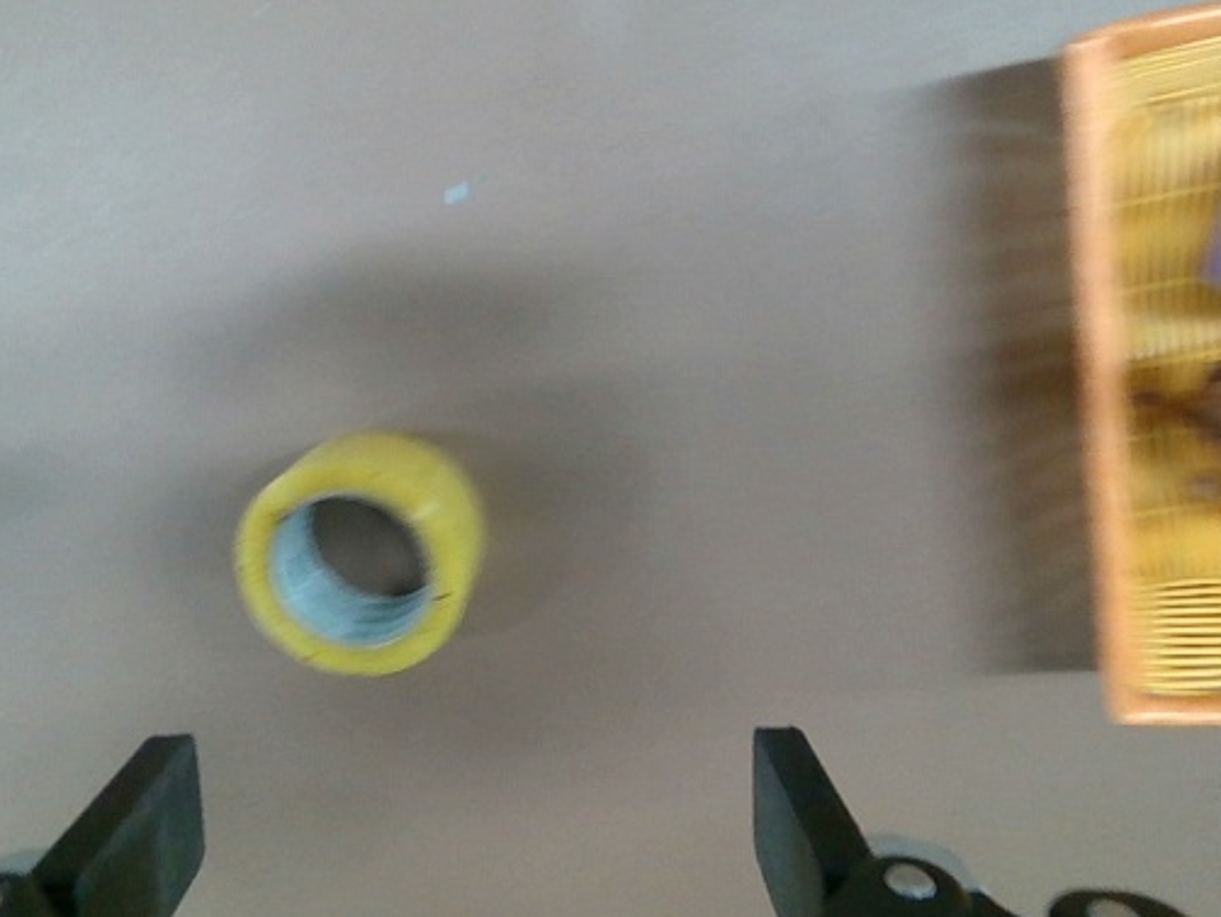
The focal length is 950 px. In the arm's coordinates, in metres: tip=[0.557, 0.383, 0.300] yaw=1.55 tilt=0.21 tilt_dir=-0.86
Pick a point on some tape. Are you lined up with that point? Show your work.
Tape: pixel (339, 628)
Spot straight below the gripper: (612, 367)
Offset right in the image ≈ -0.132 m
Offset up in the image ≈ -0.130 m
Image right, in the arm's axes = (cos(yaw), sin(yaw)) = (cos(1.55), sin(1.55)) = (0.021, 1.000)
Image up, in the arm's axes = (-sin(yaw), cos(yaw)) = (-1.000, 0.021)
Move = offset right * image right + offset up * image up = -0.132 * (0.021, 1.000) + (-0.130) * (-1.000, 0.021) = (0.127, -0.135) m
Target = tip + move = (0.557, 0.383) + (0.127, -0.135) = (0.684, 0.248) m
Distance to move = sqrt(0.127^2 + (-0.135)^2) = 0.185 m
Lined up (within 0.02 m)? 0.185 >= 0.02, so no
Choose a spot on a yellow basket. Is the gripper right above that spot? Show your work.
Yellow basket: pixel (1205, 636)
Spot straight below the gripper: (612, 367)
Offset right in the image ≈ 0.264 m
Offset up in the image ≈ -0.106 m
Image right, in the arm's axes = (cos(yaw), sin(yaw)) = (cos(1.55), sin(1.55)) = (0.021, 1.000)
Image up, in the arm's axes = (-sin(yaw), cos(yaw)) = (-1.000, 0.021)
Move = offset right * image right + offset up * image up = 0.264 * (0.021, 1.000) + (-0.106) * (-1.000, 0.021) = (0.112, 0.262) m
Target = tip + move = (0.557, 0.383) + (0.112, 0.262) = (0.669, 0.645) m
Distance to move = sqrt(0.112^2 + 0.262^2) = 0.285 m
Lined up (within 0.02 m)? 0.285 >= 0.02, so no
